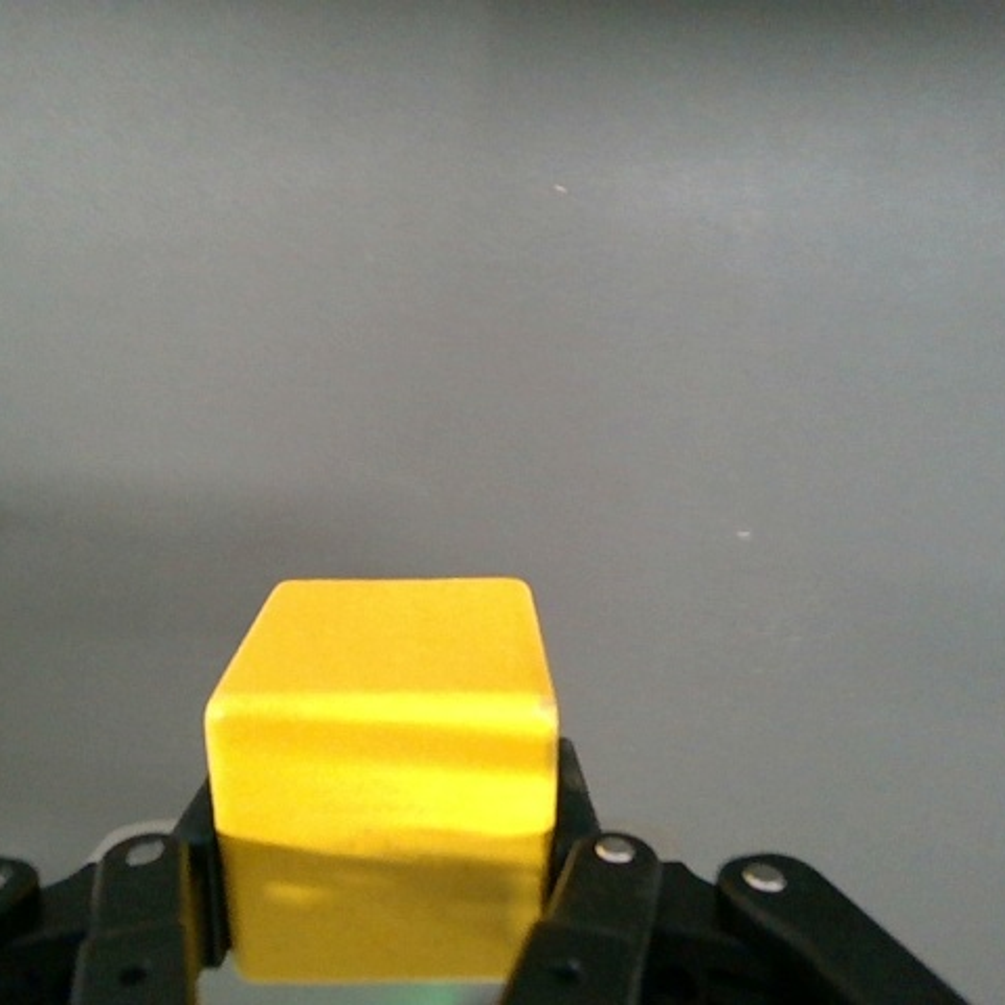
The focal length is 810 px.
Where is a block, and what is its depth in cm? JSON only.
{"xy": [382, 712], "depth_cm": 11.5}
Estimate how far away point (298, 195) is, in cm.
51.8
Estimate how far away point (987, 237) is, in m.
0.487
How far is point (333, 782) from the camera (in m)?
0.117
